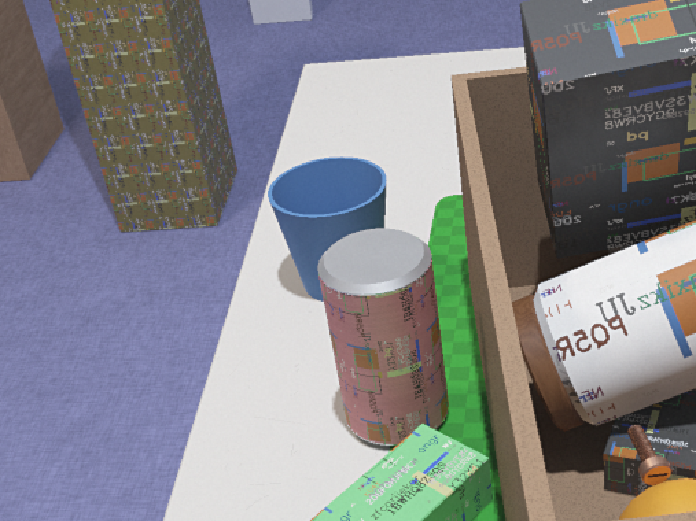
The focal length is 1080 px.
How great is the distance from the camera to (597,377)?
0.570m

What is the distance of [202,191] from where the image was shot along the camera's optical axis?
2.071 meters

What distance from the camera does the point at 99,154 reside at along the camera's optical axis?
2047 mm

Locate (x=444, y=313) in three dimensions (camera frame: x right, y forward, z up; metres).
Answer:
(0.069, 0.770, -0.038)

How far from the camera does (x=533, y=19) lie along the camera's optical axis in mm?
580

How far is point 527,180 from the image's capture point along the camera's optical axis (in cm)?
73.0

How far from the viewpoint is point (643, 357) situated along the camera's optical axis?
563 millimetres

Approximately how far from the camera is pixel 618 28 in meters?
0.564

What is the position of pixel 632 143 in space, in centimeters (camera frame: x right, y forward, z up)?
(15.9, 59.5, 6.6)

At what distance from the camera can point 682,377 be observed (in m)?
0.570

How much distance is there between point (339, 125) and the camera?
104.9 centimetres
